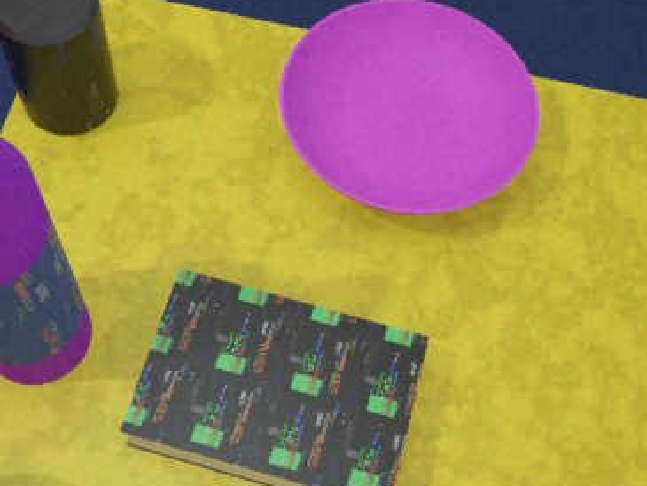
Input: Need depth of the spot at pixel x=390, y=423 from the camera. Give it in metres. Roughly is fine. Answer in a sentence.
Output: The distance between the lens and the spot at pixel x=390, y=423 is 0.55 m.
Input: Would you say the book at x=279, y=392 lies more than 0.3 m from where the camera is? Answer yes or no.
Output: yes
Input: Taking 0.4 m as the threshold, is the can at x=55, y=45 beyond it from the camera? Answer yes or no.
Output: yes
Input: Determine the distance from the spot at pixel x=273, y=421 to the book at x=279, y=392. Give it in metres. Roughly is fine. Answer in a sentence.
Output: The straight-line distance between the spot at pixel x=273, y=421 and the book at x=279, y=392 is 0.02 m.
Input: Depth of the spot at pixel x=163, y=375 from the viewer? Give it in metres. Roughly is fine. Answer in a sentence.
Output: The z-distance from the camera to the spot at pixel x=163, y=375 is 0.55 m.
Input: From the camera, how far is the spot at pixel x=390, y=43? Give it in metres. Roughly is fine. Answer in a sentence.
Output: The spot at pixel x=390, y=43 sits 0.72 m from the camera.
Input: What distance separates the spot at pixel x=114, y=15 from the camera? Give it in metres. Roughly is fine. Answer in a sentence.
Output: In camera coordinates, the spot at pixel x=114, y=15 has a depth of 0.73 m.
